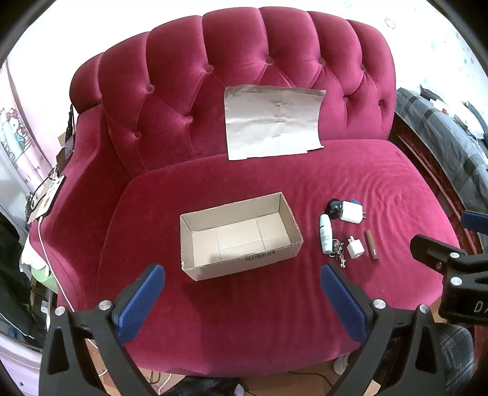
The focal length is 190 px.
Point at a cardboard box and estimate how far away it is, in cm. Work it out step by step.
Position in the image: (236, 237)
Endpoints: (230, 203), (246, 270)
Size in pixels = √((246 − 230)² + (270 − 203)²) = 69 px
True size ≈ 13.5 cm
Distance = focal length × true size ÷ size in pixels = 190 × 13.5 ÷ 69 = 37.2 cm
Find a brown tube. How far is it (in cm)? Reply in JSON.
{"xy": [371, 248], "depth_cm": 33.7}
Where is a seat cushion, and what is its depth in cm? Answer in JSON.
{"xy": [267, 319], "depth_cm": 29.5}
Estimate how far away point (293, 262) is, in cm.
35.8
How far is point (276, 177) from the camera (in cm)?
49.9
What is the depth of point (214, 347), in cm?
26.8
